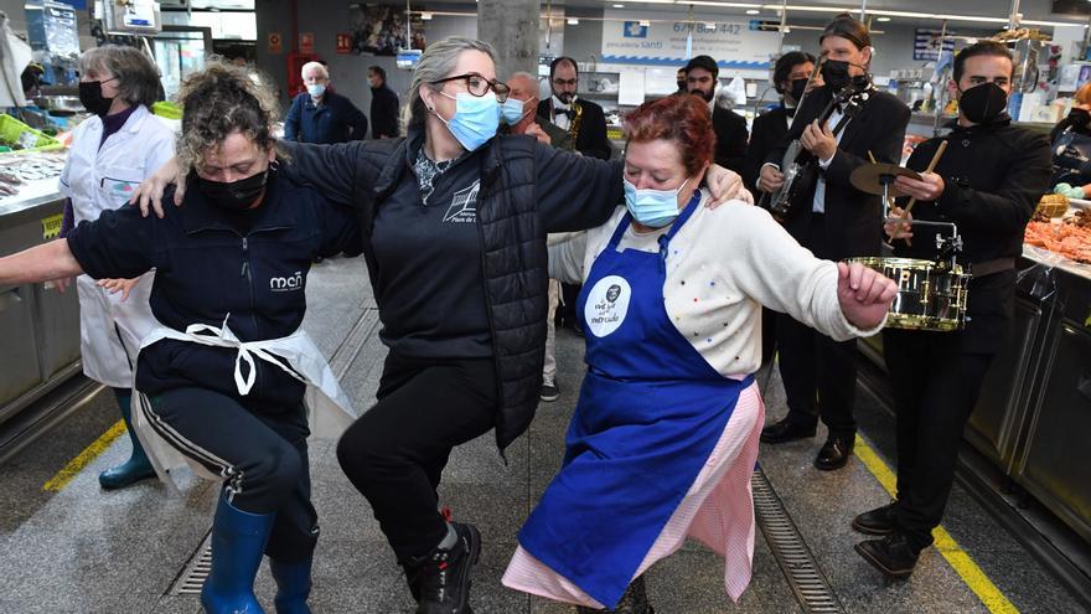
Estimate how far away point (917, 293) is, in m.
2.332
